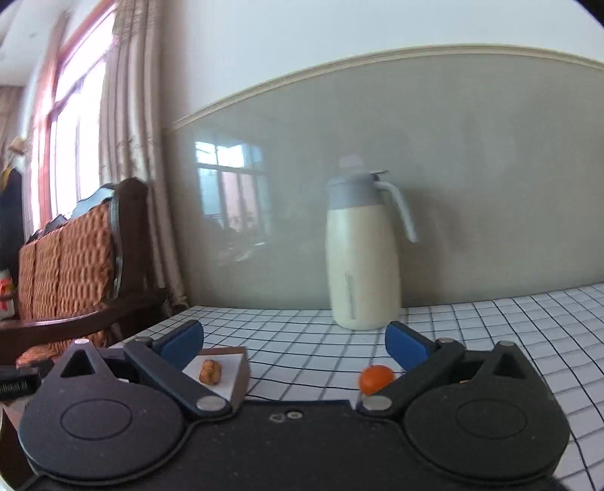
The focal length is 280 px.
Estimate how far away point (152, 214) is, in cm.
75.6
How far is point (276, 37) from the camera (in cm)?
59.8
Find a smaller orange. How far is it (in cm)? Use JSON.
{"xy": [374, 377], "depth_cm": 28.3}
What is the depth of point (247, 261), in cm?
71.4
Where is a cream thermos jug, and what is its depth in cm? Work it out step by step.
Pixel: (359, 241)
Edge pixels: (367, 173), (376, 328)
Apparent span = sqrt((376 - 367)^2 + (328 - 173)^2) = 155 px
True span ≈ 26.7 cm
Distance = focal length * true span / apparent span = 280 * 26.7 / 155 = 48.2 cm
